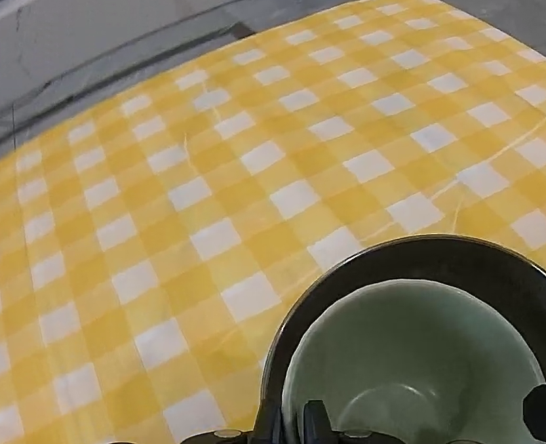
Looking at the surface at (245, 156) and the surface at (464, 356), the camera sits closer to the surface at (464, 356).
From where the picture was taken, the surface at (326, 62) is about 45.9 cm away.
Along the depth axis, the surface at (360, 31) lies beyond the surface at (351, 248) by 19.4 cm.
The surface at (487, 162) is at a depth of 33.5 cm.
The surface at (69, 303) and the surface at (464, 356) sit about 25.5 cm from each other.
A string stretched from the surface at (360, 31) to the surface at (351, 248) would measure 29.8 cm.
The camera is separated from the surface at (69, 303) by 31.2 cm.
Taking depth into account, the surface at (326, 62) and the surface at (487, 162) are 19.5 cm apart.
